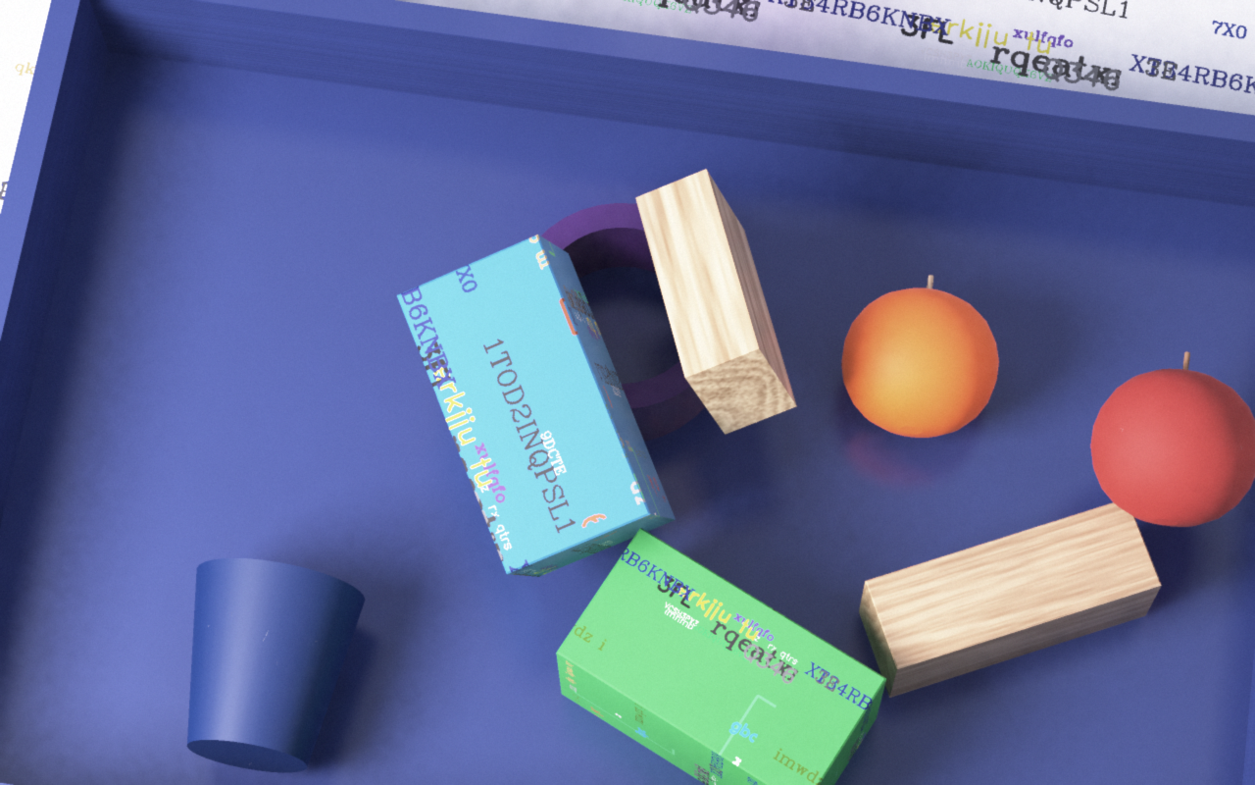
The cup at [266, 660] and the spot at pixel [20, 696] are 14 cm apart.
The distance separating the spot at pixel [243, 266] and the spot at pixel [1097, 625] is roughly 43 cm.
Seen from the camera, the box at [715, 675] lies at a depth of 135 cm.
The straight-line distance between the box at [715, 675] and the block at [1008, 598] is 14 cm.
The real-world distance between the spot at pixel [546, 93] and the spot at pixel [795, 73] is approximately 13 cm.
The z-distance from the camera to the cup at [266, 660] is 136 cm.
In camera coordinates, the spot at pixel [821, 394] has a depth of 147 cm.
